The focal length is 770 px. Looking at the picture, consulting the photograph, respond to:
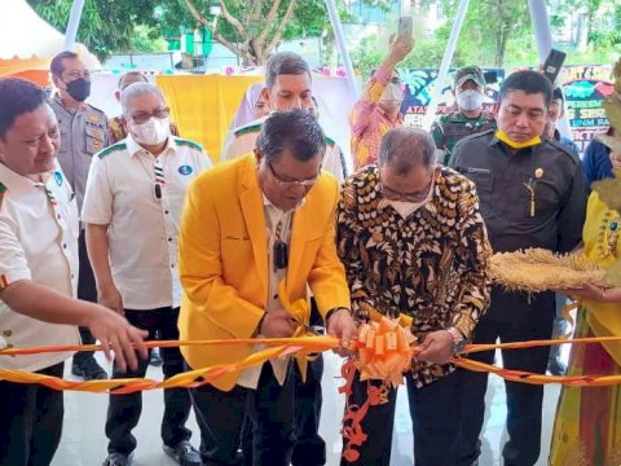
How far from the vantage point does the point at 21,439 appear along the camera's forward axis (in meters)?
2.39

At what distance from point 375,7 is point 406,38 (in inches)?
455

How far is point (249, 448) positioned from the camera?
2.89m

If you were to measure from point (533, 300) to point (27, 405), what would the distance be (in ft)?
6.27

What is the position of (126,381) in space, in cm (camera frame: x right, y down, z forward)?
(-52, 41, 214)

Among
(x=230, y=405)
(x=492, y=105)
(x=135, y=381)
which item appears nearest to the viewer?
(x=135, y=381)

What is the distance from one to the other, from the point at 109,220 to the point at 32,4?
45.8 ft

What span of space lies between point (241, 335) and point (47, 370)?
680mm

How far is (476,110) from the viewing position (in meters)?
4.57

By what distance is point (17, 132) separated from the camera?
228cm

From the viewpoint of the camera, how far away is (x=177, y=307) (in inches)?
133

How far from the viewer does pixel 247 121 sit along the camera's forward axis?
449cm

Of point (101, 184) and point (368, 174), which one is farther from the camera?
point (101, 184)

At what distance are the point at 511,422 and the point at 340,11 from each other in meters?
12.3

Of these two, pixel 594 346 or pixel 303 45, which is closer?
pixel 594 346

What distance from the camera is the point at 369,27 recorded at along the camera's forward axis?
404 inches

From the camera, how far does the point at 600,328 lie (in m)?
2.75

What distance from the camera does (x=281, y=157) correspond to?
218 cm

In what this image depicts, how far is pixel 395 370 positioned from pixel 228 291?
57cm

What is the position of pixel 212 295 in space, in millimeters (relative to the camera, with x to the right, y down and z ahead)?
(-303, 194, 2374)

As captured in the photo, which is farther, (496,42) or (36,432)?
(496,42)

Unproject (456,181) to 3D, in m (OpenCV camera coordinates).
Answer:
(0.49, -0.17, 2.56)

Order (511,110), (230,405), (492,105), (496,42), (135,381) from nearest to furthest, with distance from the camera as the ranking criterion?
(135,381)
(230,405)
(511,110)
(492,105)
(496,42)
